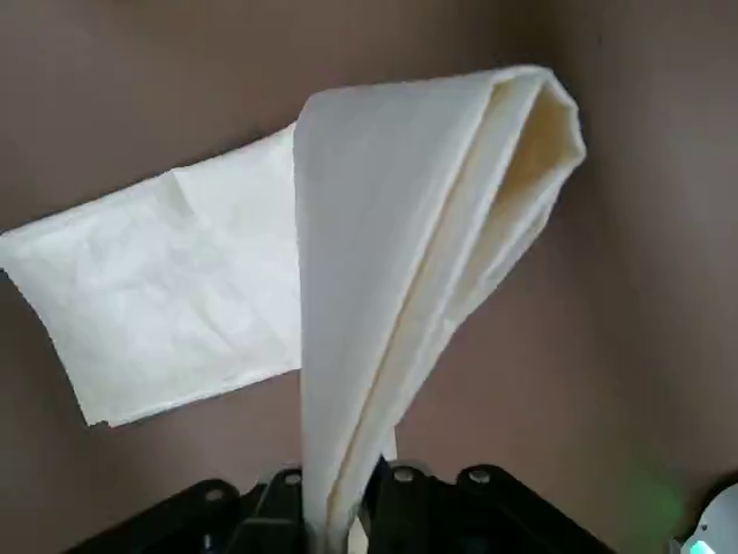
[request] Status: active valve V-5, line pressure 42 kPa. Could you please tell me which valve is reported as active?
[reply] The active valve is V-5.
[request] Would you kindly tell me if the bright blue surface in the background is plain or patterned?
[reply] It's plain, but brown rather than blue.
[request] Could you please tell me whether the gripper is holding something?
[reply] Yes, the gripper is holding something.
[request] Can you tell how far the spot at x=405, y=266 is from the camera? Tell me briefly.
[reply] About 10.3 cm from the camera.
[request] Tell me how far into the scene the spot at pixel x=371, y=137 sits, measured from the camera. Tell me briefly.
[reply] The spot at pixel x=371, y=137 sits about 11.5 cm away.
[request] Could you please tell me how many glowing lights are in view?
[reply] There is one glowing light in view.
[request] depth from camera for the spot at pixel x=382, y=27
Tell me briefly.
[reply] Its depth is about 44.0 cm.
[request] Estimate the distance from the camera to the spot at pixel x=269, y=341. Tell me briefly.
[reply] Roughly 49.3 cm from the viewpoint.
